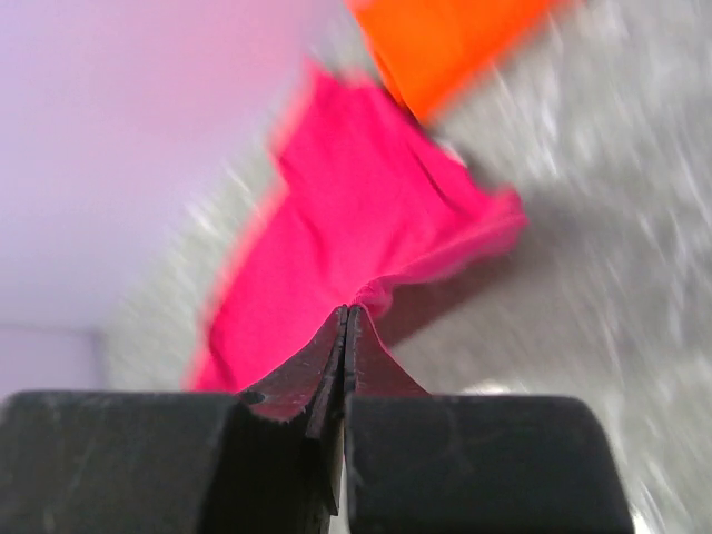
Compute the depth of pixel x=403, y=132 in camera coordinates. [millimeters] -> About 500 mm from the camera.
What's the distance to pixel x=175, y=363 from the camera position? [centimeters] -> Depth: 74.0 cm.
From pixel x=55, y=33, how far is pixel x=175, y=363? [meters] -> Close to 0.498 m.
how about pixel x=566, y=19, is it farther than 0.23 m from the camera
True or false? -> true
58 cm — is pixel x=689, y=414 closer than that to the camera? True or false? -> true
